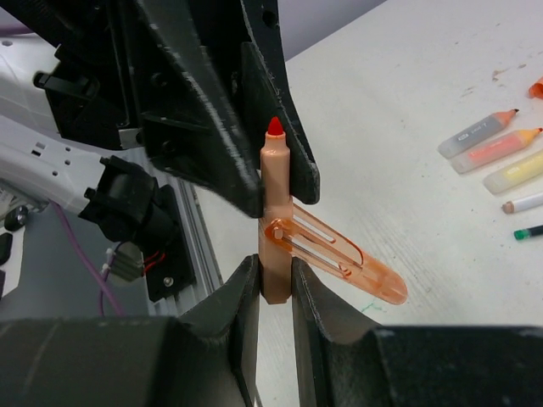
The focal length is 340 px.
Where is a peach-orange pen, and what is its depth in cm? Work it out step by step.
Location: (276, 259)
Opposite edges: (274, 304), (278, 120)
Span in pixels = sqrt((278 - 274)^2 + (304 - 120)^2) = 184 px
True span ≈ 7.1 cm
Distance from the camera = focal length * true span / span in pixels = 340 * 7.1 / 184 = 13.1 cm
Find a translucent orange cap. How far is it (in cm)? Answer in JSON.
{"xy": [310, 239], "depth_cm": 12.9}
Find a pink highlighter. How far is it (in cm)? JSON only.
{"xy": [496, 148], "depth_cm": 38.6}
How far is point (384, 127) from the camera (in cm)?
47.7
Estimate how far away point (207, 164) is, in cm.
12.6
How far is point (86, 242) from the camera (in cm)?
57.7
